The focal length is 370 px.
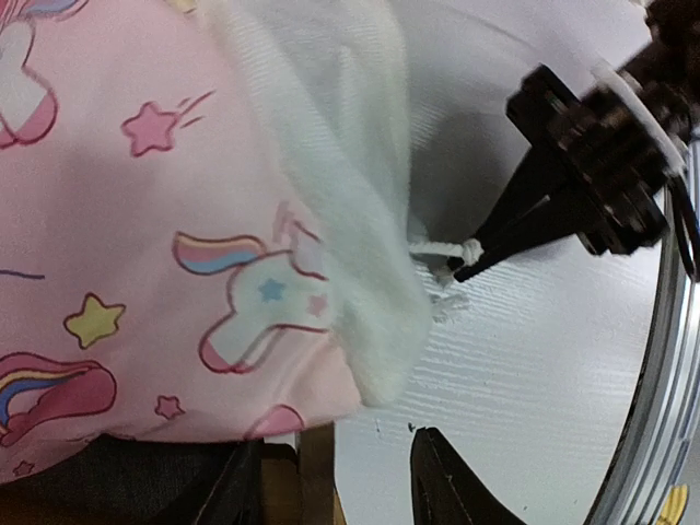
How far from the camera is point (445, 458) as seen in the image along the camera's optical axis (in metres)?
0.075

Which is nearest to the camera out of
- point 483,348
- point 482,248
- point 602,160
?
point 602,160

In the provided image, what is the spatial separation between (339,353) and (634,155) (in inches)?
3.46

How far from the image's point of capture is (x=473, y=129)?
0.682 ft

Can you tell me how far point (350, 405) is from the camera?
83 mm

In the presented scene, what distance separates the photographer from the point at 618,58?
0.242 m

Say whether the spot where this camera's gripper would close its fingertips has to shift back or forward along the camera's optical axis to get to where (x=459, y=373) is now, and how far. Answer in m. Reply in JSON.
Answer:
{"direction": "forward", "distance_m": 0.105}

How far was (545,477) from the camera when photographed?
20.5 cm

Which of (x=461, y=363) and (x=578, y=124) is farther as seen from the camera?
(x=461, y=363)

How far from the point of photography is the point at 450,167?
8.02 inches

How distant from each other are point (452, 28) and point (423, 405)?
23.8 cm

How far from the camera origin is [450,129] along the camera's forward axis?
0.673 ft

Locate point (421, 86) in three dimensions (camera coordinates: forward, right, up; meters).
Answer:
(0.204, 0.049, 0.101)

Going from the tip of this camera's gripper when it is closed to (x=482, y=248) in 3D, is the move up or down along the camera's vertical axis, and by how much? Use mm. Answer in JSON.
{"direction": "up", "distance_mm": 56}

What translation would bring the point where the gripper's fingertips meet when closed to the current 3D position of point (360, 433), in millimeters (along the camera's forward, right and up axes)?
(94, 12, -44)

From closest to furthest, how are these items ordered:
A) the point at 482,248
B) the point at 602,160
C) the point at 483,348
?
the point at 602,160, the point at 482,248, the point at 483,348

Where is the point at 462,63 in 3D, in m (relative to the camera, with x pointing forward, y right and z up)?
(0.210, 0.079, 0.124)

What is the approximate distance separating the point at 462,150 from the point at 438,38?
8.0 cm

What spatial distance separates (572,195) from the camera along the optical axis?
0.144 meters

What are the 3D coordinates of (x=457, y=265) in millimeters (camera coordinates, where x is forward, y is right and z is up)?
(184, 60, -5)

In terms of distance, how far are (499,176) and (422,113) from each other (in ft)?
0.197

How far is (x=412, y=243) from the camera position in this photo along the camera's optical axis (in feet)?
0.648

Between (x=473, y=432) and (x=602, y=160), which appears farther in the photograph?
(x=473, y=432)

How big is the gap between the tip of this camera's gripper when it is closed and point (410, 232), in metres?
0.129

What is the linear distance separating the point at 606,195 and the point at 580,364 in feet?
0.620

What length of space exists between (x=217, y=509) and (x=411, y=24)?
0.258 metres

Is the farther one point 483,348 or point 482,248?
point 483,348
